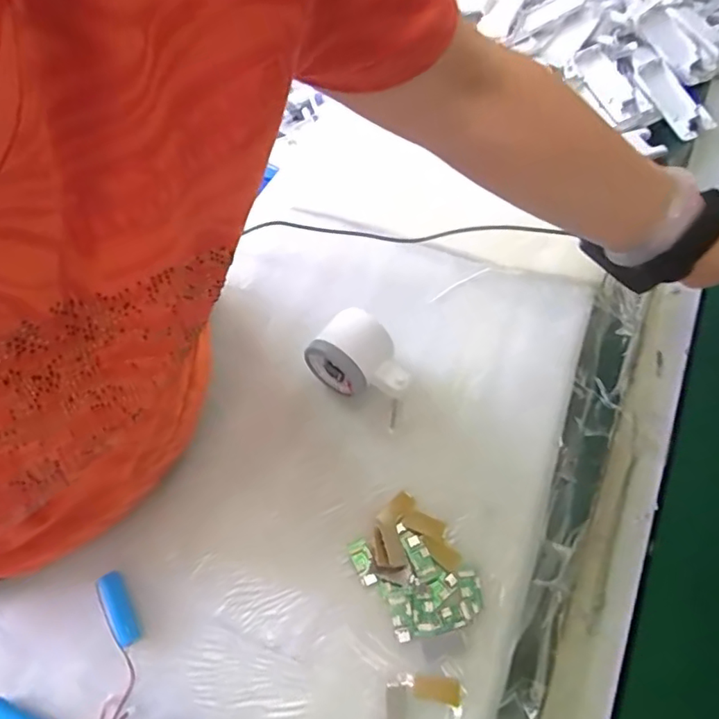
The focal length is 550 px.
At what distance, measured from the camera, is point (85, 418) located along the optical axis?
0.760 feet

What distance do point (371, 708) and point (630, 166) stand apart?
38.0 cm

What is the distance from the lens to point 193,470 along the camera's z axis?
1.360ft

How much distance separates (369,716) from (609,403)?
299mm

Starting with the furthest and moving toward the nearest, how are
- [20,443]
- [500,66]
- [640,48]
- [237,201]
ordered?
[640,48]
[500,66]
[237,201]
[20,443]

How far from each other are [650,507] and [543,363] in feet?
0.451

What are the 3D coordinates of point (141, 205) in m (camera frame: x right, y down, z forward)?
(-0.083, -0.059, 0.209)

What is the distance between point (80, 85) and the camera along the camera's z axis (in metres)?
0.176

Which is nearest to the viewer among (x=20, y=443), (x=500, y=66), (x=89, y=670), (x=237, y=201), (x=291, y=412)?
(x=20, y=443)

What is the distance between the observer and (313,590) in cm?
37.8

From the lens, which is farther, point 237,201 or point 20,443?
point 237,201

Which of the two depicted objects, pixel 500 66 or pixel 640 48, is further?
pixel 640 48

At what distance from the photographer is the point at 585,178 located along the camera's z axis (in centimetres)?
35.6

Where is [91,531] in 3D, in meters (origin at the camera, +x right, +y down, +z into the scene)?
(-0.179, 0.115, 0.366)

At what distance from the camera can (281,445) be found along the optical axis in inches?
16.96

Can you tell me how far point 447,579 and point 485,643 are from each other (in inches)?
1.79

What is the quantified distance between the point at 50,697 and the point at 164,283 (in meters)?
0.299

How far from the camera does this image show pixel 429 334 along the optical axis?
0.497 metres

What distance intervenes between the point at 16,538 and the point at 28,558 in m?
0.035

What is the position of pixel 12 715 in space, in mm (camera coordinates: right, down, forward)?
(-216, 222, 342)

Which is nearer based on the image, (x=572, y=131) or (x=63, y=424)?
(x=63, y=424)

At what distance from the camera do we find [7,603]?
1.246ft

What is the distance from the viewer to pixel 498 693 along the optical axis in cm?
35.0
